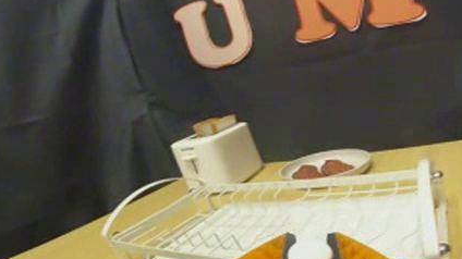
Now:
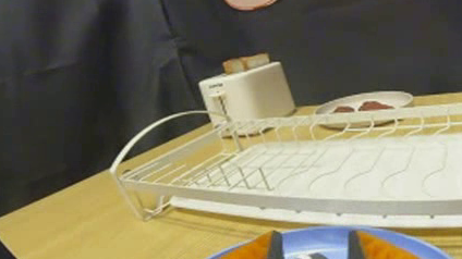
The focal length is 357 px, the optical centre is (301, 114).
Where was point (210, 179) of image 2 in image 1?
[189, 238]
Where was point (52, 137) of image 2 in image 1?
[32, 188]
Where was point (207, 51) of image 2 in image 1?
[176, 107]
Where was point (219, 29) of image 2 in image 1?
[187, 86]
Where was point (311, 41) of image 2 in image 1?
[275, 100]
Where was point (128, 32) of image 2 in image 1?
[99, 85]
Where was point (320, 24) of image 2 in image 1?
[283, 81]
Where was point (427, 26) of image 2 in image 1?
[383, 82]
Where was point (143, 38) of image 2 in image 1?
[114, 91]
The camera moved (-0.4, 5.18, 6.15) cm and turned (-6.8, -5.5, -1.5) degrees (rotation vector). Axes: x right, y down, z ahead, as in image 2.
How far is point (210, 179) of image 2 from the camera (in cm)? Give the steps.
Match in image 1: (189, 238)
Lens distortion: too large to triangulate
Depth ≈ 49.3 cm
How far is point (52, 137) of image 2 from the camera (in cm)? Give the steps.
Match in image 1: (32, 188)
Lens distortion: too large to triangulate
Depth ≈ 83.6 cm
